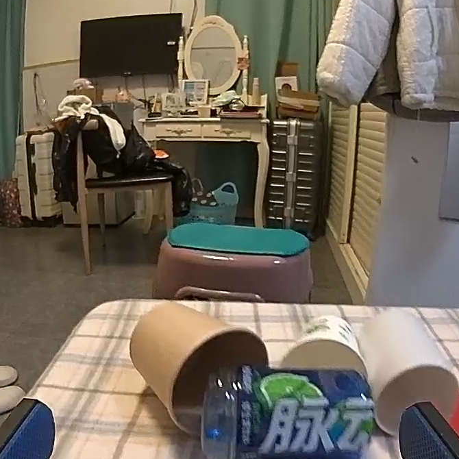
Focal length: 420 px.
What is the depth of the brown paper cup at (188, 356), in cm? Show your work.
Physical size ≈ 7.1 cm
Endpoints: (154, 392), (222, 322)
Apparent size = √((222 − 154)² + (392 − 322)²) = 98 px
Depth = focal length × physical size / apparent size = 420 × 7.1 / 98 = 30.4 cm
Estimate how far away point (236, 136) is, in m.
2.281
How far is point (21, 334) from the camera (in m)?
1.409
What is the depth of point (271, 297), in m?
0.840
